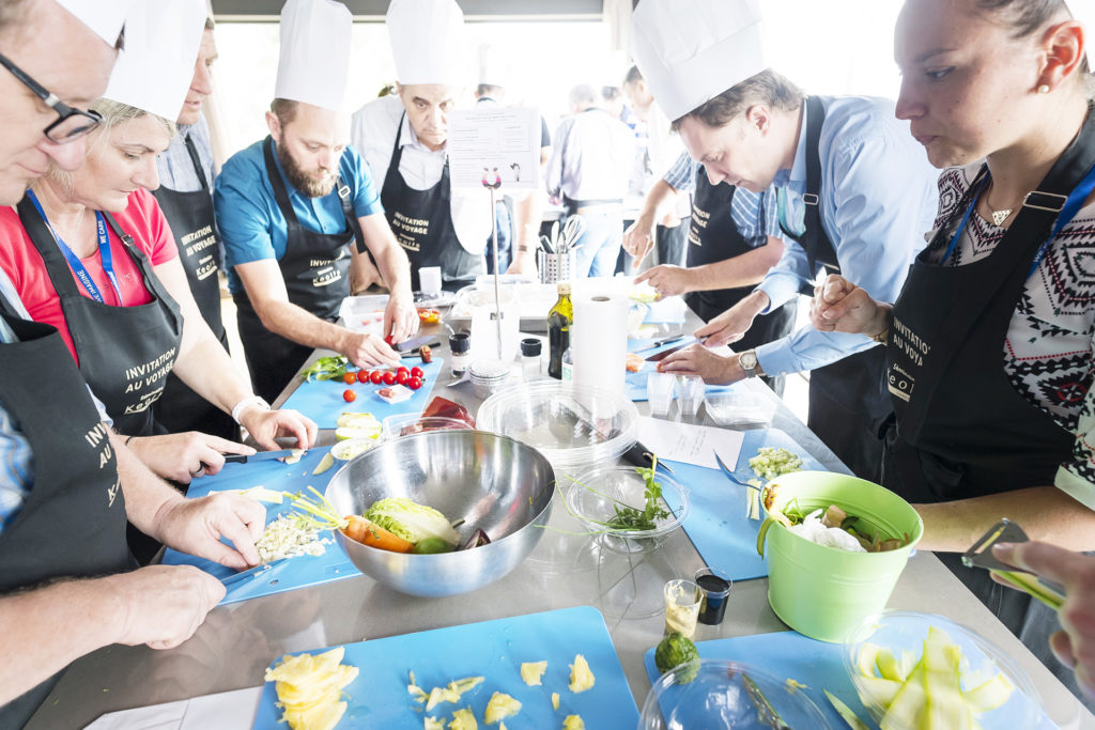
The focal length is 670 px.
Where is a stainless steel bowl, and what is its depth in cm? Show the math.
Pixel: (456, 492)
Endpoints: (339, 511), (554, 494)
Size in pixels = sqrt((554 - 339)^2 + (511 - 494)^2) = 216 px
True size ≈ 33.1 cm
Distance = focal length * true size / size in pixels = 670 * 33.1 / 216 = 102.7 cm
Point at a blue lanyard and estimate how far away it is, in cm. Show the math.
Pixel: (77, 261)
Endpoints: (32, 190), (123, 306)
Size in pixels = sqrt((123 - 32)^2 + (306 - 190)^2) = 147 px
True size ≈ 27.4 cm
Distance = focal length * true size / size in pixels = 670 * 27.4 / 147 = 124.9 cm
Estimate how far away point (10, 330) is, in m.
0.902
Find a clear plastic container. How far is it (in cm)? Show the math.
Pixel: (563, 421)
Endpoints: (480, 408), (637, 435)
Size in pixels = sqrt((637 - 480)^2 + (435 - 408)^2) = 159 px
True size ≈ 30.6 cm
Distance = focal length * true size / size in pixels = 670 * 30.6 / 159 = 128.9 cm
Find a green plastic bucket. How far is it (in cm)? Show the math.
Pixel: (830, 571)
Endpoints: (808, 636), (861, 481)
Size in pixels = sqrt((861 - 808)^2 + (636 - 481)^2) = 164 px
True size ≈ 20.3 cm
Distance = focal length * true size / size in pixels = 670 * 20.3 / 164 = 82.9 cm
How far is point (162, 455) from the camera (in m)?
1.154
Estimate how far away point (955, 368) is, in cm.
106.1
